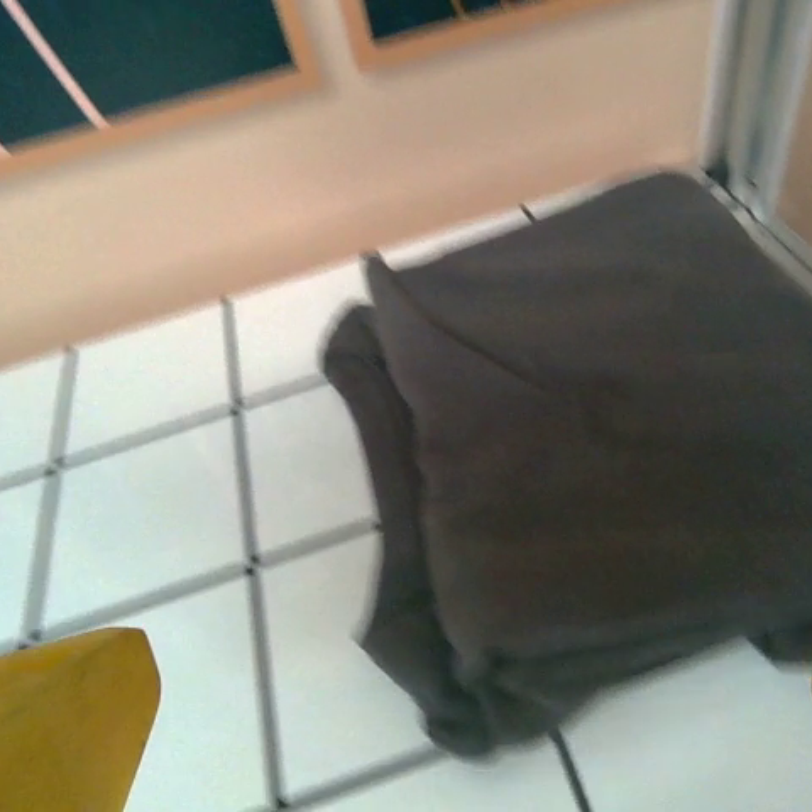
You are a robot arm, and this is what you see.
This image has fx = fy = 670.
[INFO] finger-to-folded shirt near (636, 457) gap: 7.3 in
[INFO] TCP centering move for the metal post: right by 7.0 in, up by 2.8 in
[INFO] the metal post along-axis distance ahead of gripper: 15.6 in
